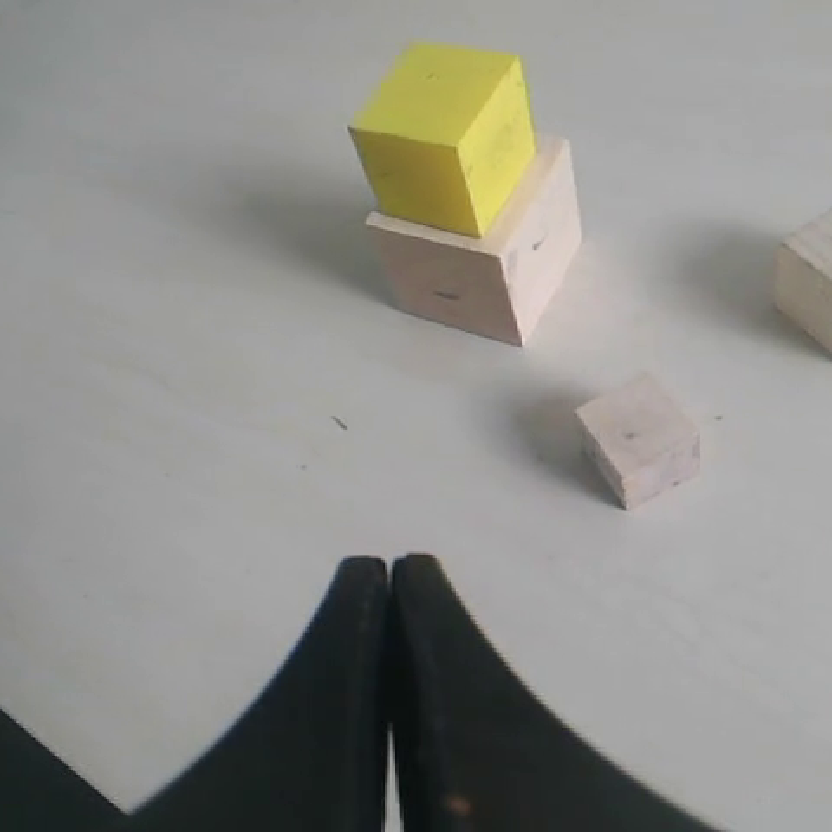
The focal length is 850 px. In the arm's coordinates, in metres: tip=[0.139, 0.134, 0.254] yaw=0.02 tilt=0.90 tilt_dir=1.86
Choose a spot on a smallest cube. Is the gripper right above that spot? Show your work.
Smallest cube: pixel (642, 441)
Spot straight below the gripper: (586, 777)
Error right in the picture ≈ 0.042 m
Error up in the picture ≈ 0.132 m
Picture right, in the arm's axes = (cos(yaw), sin(yaw)) = (cos(0.02), sin(0.02)) = (1.000, 0.020)
Picture up, in the arm's axes = (-sin(yaw), cos(yaw)) = (-0.020, 1.000)
Move = error right · picture right + error up · picture up = 0.042 · (1.000, 0.020) + 0.132 · (-0.020, 1.000) = (0.039, 0.133) m
Goal = tip + move = (0.139, 0.134) + (0.039, 0.133) = (0.178, 0.267) m
Distance to move = √(0.039² + 0.133²) = 0.139 m
Lined up (within 0.02 m)? 0.139 ≥ 0.02, so no
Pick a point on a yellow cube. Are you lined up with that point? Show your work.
Yellow cube: pixel (444, 137)
Spot straight below the gripper: (586, 777)
Error right in the picture ≈ -0.022 m
Error up in the picture ≈ 0.246 m
Picture right, in the arm's axes = (cos(yaw), sin(yaw)) = (cos(0.02), sin(0.02)) = (1.000, 0.020)
Picture up, in the arm's axes = (-sin(yaw), cos(yaw)) = (-0.020, 1.000)
Move = error right · picture right + error up · picture up = -0.022 · (1.000, 0.020) + 0.246 · (-0.020, 1.000) = (-0.027, 0.246) m
Goal = tip + move = (0.139, 0.134) + (-0.027, 0.246) = (0.112, 0.380) m
Distance to move = √((-0.027)² + 0.246²) = 0.247 m
Lined up (within 0.02 m)? 0.247 ≥ 0.02, so no
